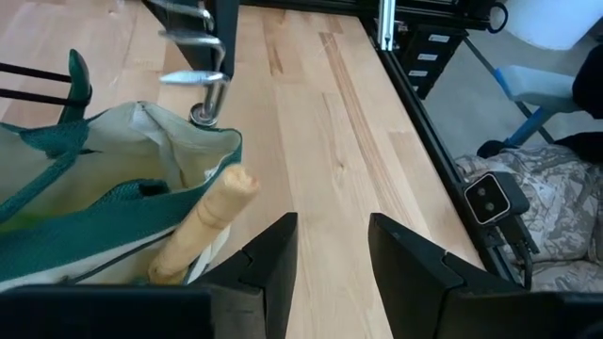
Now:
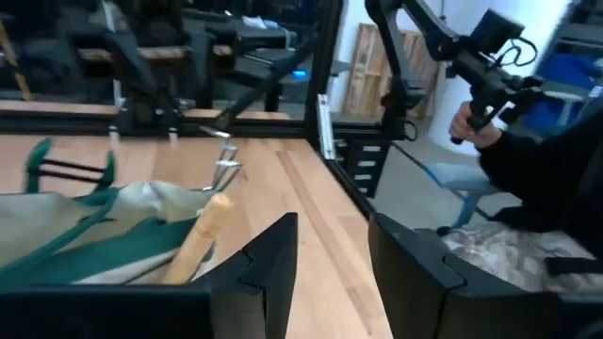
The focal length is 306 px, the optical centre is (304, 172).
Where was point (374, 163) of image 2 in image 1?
[436, 57]
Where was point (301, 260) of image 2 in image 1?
[338, 189]
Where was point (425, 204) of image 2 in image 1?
[471, 102]
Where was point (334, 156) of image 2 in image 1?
[391, 46]
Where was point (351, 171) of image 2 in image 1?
[407, 66]
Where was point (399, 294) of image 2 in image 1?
on the gripper
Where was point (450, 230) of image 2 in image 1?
[503, 149]
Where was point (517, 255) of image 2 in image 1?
[579, 192]
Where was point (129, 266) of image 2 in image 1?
[112, 250]
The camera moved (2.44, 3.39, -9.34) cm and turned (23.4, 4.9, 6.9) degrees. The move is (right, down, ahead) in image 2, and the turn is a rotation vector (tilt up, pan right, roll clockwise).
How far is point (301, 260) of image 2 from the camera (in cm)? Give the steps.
Same point in image 1: (338, 189)
Lens distortion: small
Corrected for the turn = (338, 189) rotated by (-23.4, -4.9, -6.9) degrees = (324, 321)
Disparity in y = 321 - 260 = 61 px
Pixels from centre = 321 - 172 = 149 px
Depth = (focal length * move down - pixels from centre * move ahead) / disparity = (306 * 3.39 - 149 * (-9.34)) / 61 = (1037.34 - (-1391.66)) / 61 = 2429 / 61 = 39.8 cm
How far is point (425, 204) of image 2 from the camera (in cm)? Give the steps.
Same point in image 1: (471, 102)
Lens distortion: small
Corrected for the turn = (471, 102) rotated by (-23.4, -4.9, -6.9) degrees = (434, 212)
Disparity in x = 434 - 425 = 9 px, too small to triangulate
Depth ≈ 218.9 cm
